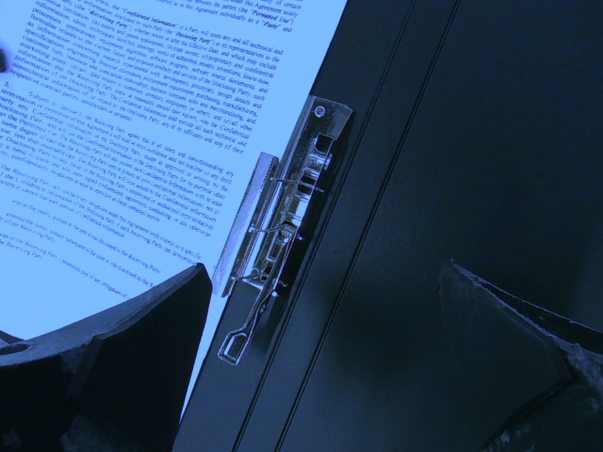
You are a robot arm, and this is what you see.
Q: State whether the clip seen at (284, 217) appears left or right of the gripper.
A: Pretty sure it's left.
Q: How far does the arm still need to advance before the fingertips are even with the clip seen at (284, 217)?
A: About 45 millimeters.
